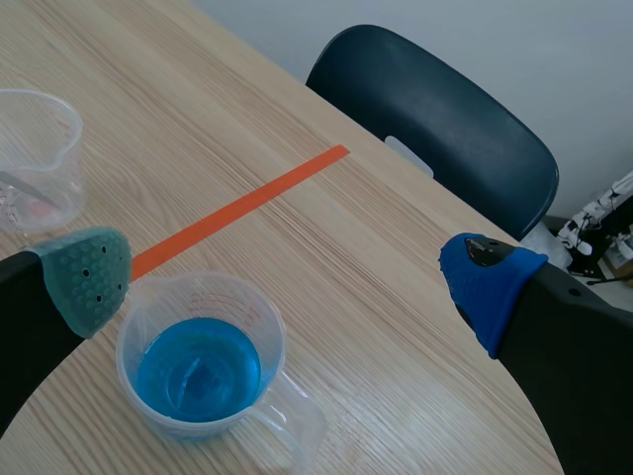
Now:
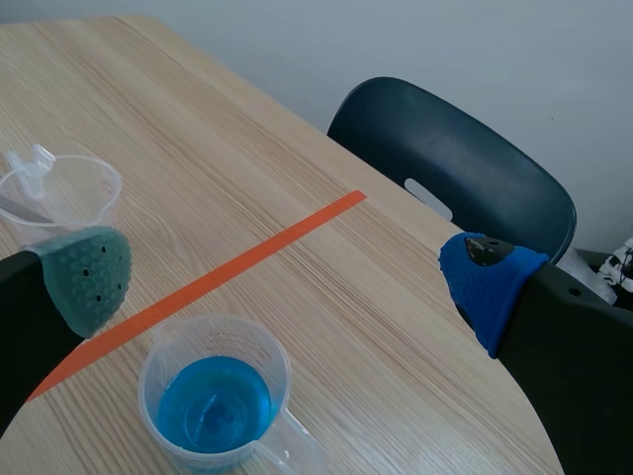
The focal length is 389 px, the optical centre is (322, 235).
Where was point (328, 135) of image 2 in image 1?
[308, 85]
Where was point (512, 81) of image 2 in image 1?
[491, 41]
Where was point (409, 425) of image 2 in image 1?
[399, 383]
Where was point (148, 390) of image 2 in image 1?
[127, 355]
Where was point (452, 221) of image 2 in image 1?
[434, 178]
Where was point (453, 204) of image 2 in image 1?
[434, 162]
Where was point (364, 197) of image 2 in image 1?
[347, 152]
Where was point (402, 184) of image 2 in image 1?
[383, 140]
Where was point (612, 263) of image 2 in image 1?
[570, 228]
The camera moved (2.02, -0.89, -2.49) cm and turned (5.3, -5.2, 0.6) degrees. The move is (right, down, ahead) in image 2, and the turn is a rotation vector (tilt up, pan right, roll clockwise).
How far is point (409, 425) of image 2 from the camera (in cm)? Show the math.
Match in image 1: (399, 383)
Lens distortion: small
Without the rotation = (399, 383) rotated by (-5.3, 5.2, -0.6) degrees = (442, 429)
Shift in x = 442 − 409 = 33 px
Pixels from centre = 442 − 322 = 120 px
Depth = (focal length × move right − pixels from centre × move ahead) / shift = (389 × 2.02 − 120 × (-2.49)) / 33 = (785.78 − (-298.8)) / 33 = 1084.58 / 33 = 32.9 cm
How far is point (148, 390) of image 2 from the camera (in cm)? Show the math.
Match in image 1: (127, 355)
Lens distortion: small
Without the rotation = (127, 355) rotated by (-5.3, 5.2, -0.6) degrees = (165, 392)
Shift in x = 165 − 148 = 17 px
Pixels from centre = 165 − 322 = -157 px
Depth = (focal length × move right − pixels from centre × move ahead) / shift = (389 × 2.02 − (-157) × (-2.49)) / 17 = (785.78 − 390.93) / 17 = 394.85 / 17 = 23.2 cm
